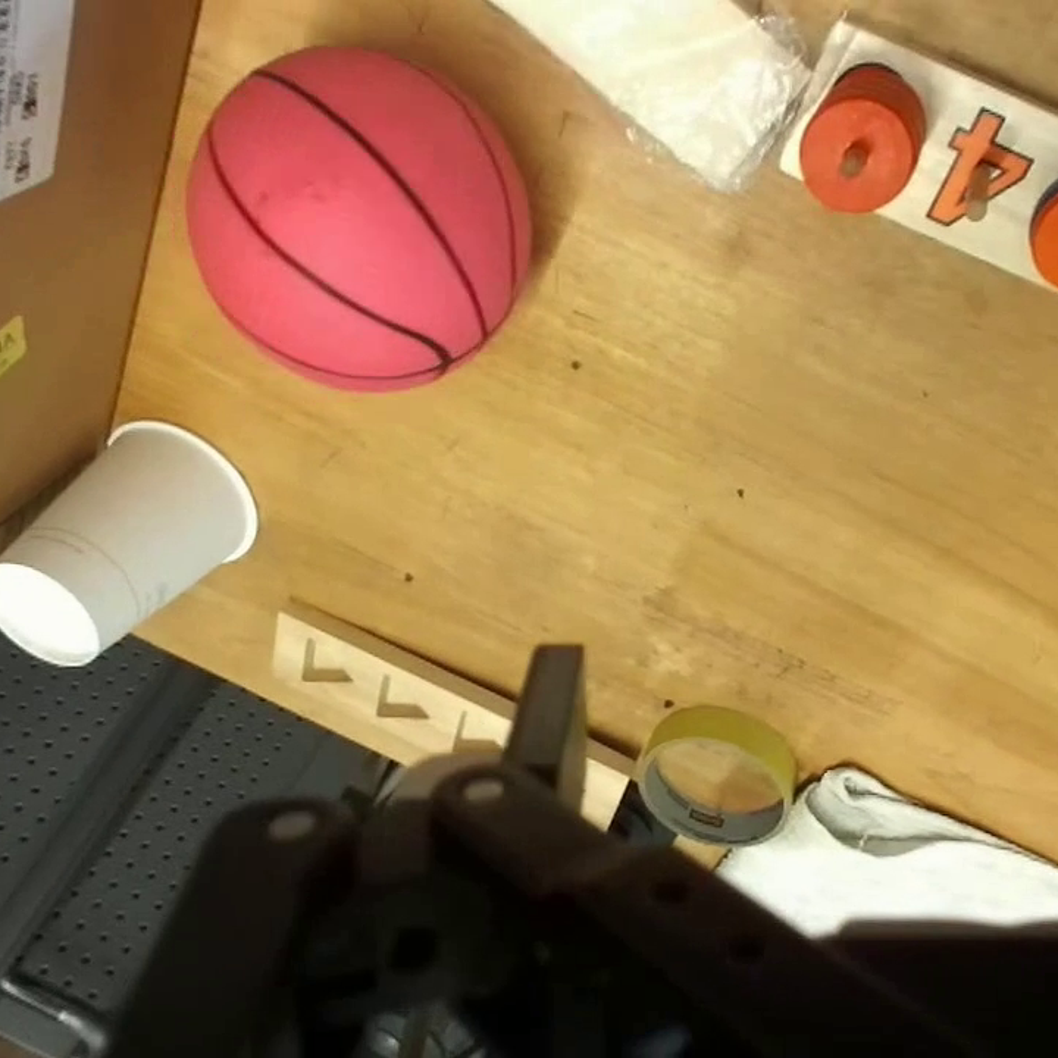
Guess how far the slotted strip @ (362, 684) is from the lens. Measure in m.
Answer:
0.627m
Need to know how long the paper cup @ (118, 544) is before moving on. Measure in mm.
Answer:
131mm
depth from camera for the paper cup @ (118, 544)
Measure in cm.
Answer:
51.0cm
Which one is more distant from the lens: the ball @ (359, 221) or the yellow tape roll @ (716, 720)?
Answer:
The yellow tape roll
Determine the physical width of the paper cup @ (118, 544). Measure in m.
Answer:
0.073m
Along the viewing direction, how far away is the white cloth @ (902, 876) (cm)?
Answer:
59.6cm
